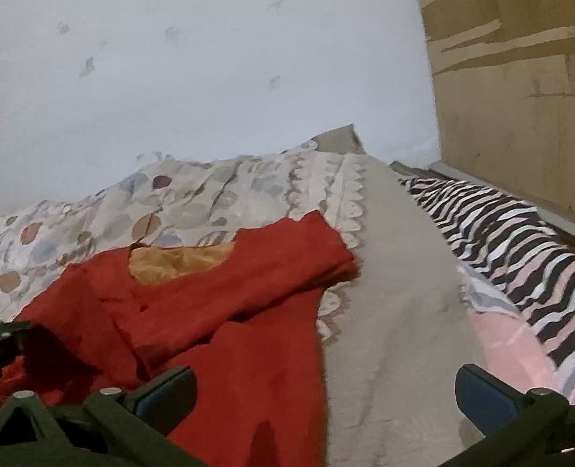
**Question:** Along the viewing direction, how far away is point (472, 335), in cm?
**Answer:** 27.2

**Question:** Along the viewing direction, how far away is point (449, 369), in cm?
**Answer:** 24.2

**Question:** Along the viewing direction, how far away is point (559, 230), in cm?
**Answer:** 64.7

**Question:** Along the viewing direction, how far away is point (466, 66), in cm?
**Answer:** 109.5

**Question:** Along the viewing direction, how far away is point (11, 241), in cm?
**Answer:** 72.5

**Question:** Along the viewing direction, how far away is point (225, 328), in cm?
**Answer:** 32.0

